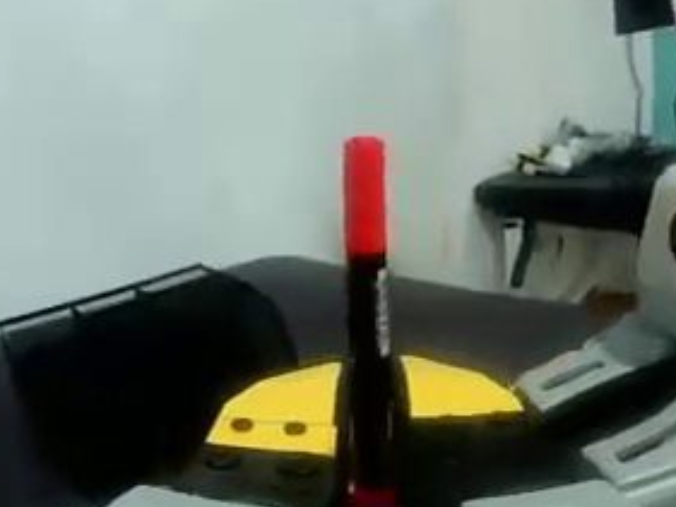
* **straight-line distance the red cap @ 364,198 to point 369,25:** 95 cm
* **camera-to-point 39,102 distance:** 56 cm
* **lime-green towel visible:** no
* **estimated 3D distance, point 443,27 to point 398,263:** 58 cm
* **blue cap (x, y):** blue cap not found
